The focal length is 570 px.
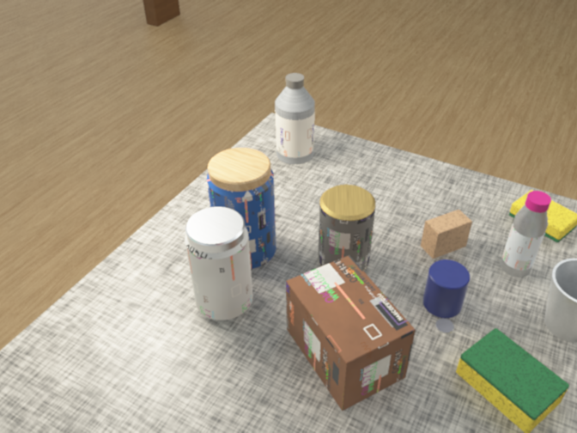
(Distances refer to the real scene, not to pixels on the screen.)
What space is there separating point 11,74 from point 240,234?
2337 mm

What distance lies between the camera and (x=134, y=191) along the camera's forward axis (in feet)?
6.374

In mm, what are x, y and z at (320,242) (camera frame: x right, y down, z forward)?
(44, 36, 785)

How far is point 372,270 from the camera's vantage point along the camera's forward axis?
2.644 ft

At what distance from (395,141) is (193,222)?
1595 millimetres

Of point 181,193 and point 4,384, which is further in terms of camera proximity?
point 181,193

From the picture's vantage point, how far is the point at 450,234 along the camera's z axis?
2.630ft

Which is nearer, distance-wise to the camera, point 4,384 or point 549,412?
point 549,412

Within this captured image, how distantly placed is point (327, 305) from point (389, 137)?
1.636 m

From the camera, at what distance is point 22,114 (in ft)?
7.632

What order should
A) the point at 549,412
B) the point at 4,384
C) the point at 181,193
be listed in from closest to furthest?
1. the point at 549,412
2. the point at 4,384
3. the point at 181,193

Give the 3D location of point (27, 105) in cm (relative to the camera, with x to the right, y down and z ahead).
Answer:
(-105.4, -45.1, 238.3)

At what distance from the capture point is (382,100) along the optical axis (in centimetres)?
240.1

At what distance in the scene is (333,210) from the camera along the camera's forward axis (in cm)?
73.6

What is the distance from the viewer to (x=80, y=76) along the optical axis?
8.439 feet

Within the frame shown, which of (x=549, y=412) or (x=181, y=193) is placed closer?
(x=549, y=412)

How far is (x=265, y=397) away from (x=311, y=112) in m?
0.485

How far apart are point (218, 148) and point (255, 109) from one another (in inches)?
12.12

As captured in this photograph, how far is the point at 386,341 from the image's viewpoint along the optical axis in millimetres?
601

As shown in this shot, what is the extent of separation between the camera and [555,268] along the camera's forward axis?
2.271 ft

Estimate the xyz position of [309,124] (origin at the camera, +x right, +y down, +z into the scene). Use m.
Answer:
(0.035, -0.155, 0.962)

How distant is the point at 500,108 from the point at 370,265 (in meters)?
1.790

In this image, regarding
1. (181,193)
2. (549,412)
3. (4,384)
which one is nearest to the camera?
(549,412)
